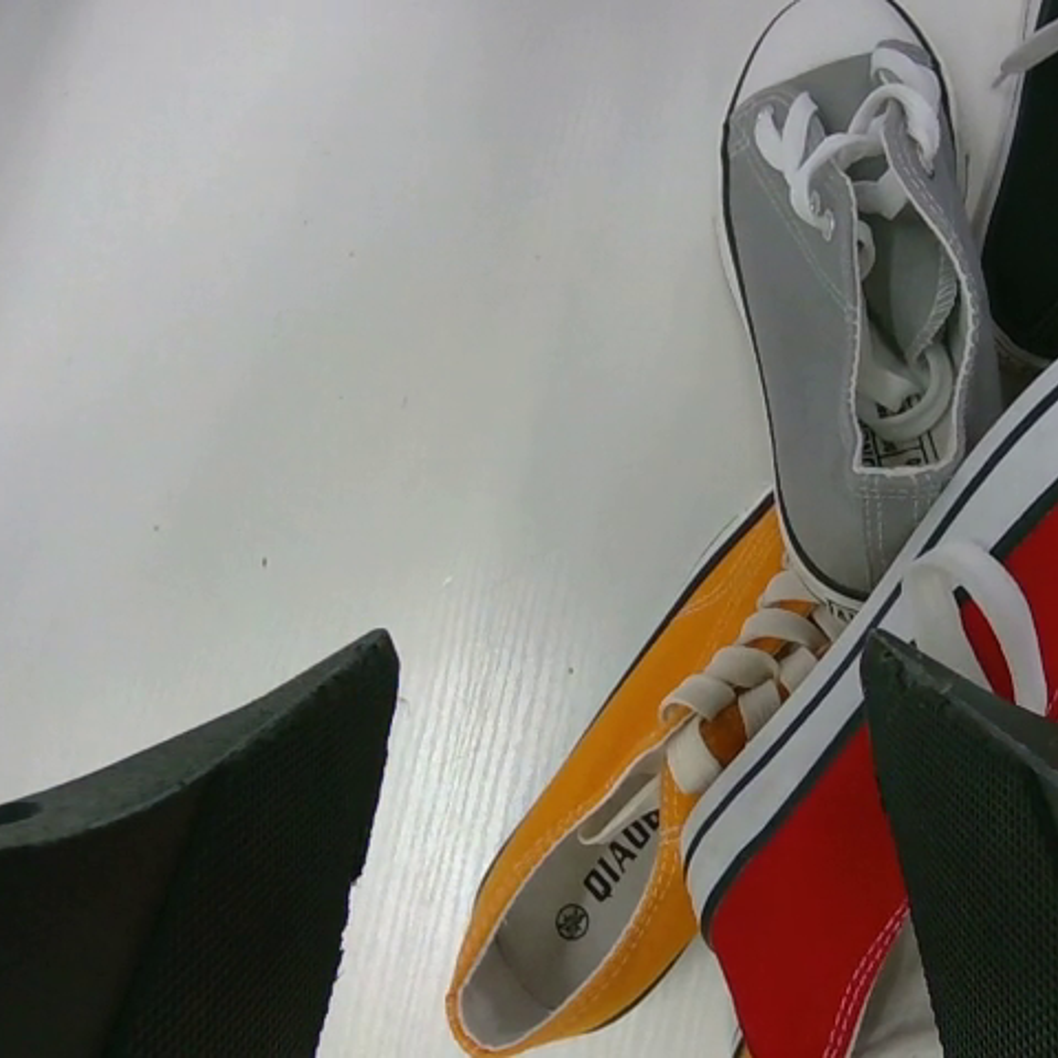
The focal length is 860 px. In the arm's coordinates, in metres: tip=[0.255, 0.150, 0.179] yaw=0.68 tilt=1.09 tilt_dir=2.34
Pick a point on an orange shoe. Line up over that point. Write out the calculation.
Orange shoe: at (583, 913)
Spot straight below the gripper: (688, 679)
Offset right in the image ≈ -0.043 m
Offset up in the image ≈ -0.073 m
Image right, in the arm's axes = (cos(yaw), sin(yaw)) = (cos(0.68), sin(0.68)) = (0.778, 0.629)
Image up, in the arm's axes = (-sin(yaw), cos(yaw)) = (-0.629, 0.778)
Move = offset right * image right + offset up * image up = -0.043 * (0.778, 0.629) + (-0.073) * (-0.629, 0.778) = (0.012, -0.084) m
New position = tip + move = (0.255, 0.150) + (0.012, -0.084) = (0.267, 0.066) m
Length of the move = sqrt(0.012^2 + (-0.084)^2) = 0.085 m
Lined up before the move (within 0.02 m)? 0.085 >= 0.02, so no
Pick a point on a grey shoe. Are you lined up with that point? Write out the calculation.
Grey shoe: at (847, 241)
Spot straight below the gripper: (688, 679)
Offset right in the image ≈ 0.049 m
Offset up in the image ≈ 0.117 m
Image right, in the arm's axes = (cos(yaw), sin(yaw)) = (cos(0.68), sin(0.68)) = (0.778, 0.629)
Image up, in the arm's axes = (-sin(yaw), cos(yaw)) = (-0.629, 0.778)
Move = offset right * image right + offset up * image up = 0.049 * (0.778, 0.629) + 0.117 * (-0.629, 0.778) = (-0.035, 0.122) m
New position = tip + move = (0.255, 0.150) + (-0.035, 0.122) = (0.220, 0.272) m
Length of the move = sqrt((-0.035)^2 + 0.122^2) = 0.127 m
Lined up (within 0.02 m)? 0.127 >= 0.02, so no
